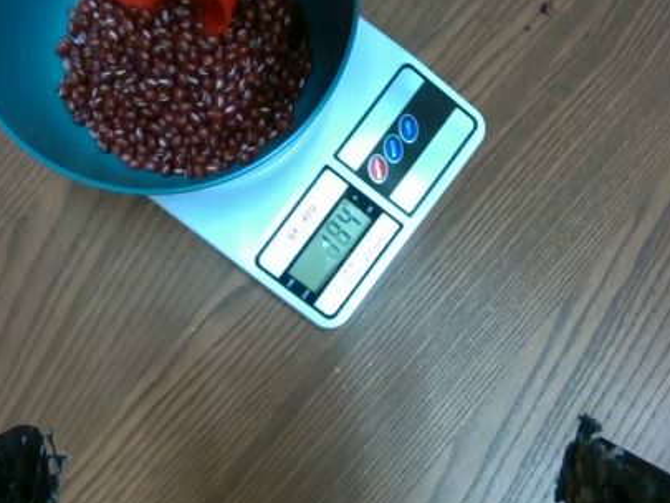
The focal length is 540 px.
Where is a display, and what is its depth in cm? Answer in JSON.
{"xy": [328, 250], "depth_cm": 30.0}
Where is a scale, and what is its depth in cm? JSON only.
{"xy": [313, 222], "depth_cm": 29.9}
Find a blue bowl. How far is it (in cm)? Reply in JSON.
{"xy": [10, 2], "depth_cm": 24.5}
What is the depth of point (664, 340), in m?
0.318
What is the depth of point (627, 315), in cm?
31.8
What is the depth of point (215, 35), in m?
0.265
